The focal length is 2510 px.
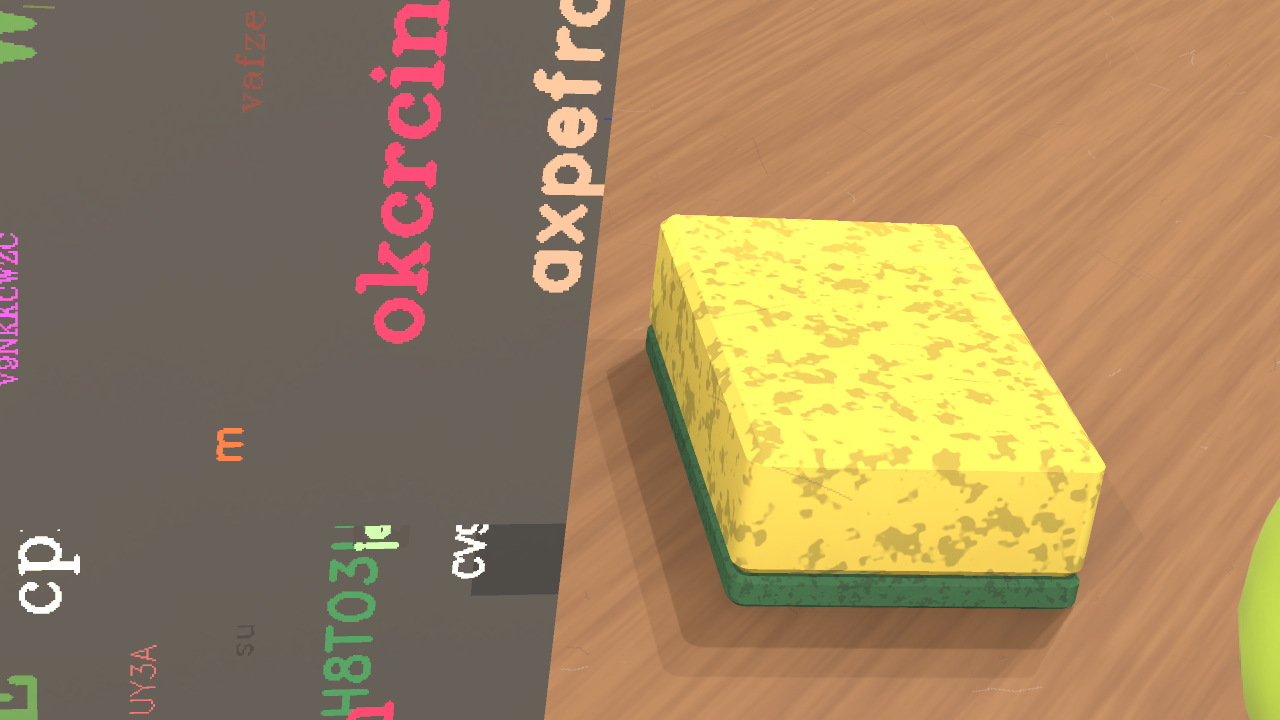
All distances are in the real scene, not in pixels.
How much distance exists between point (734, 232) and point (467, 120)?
24.7cm

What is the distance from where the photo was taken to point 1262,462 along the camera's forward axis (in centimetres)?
48.6

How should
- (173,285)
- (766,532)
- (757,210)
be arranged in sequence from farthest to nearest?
(757,210) > (766,532) > (173,285)

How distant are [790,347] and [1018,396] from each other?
40mm

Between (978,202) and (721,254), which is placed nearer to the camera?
(721,254)

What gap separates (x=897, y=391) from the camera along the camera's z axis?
1.412 ft

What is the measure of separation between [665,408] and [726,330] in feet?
0.12

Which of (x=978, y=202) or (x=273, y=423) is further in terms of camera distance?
(x=978, y=202)

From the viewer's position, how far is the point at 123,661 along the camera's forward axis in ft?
0.85

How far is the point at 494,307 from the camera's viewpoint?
0.811 ft

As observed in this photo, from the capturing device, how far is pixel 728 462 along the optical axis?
0.42 m

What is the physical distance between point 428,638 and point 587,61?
66 mm

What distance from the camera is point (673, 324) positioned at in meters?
0.47

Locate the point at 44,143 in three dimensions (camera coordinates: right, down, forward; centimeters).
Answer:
(-5.4, -2.0, 23.0)

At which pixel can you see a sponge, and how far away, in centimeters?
(865, 418), 42.0 centimeters

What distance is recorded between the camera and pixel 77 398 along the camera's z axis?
243 millimetres

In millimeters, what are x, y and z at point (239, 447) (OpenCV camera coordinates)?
(-40, 9, 249)

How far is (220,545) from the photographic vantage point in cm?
25.4
